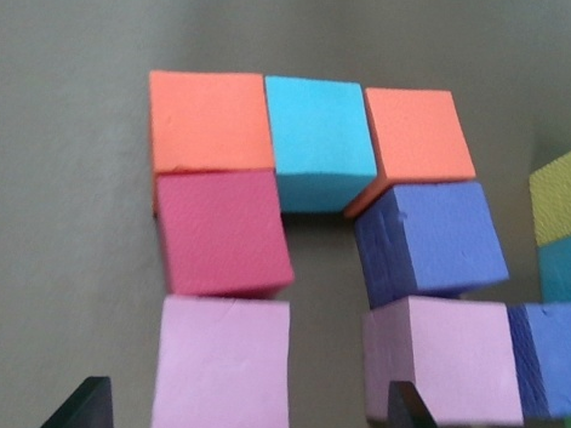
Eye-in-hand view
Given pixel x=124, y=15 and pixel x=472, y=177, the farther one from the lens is pixel x=124, y=15.
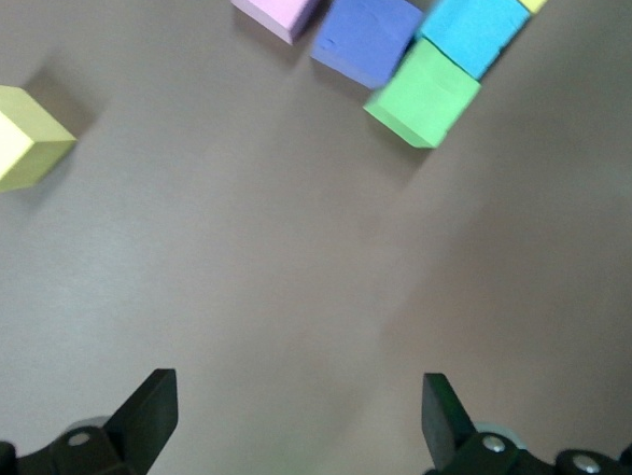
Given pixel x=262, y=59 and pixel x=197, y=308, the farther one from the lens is pixel x=197, y=308.
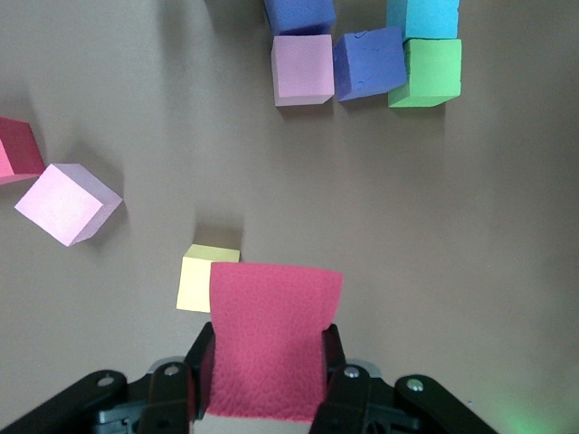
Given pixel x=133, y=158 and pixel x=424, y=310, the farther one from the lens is pixel x=424, y=310.
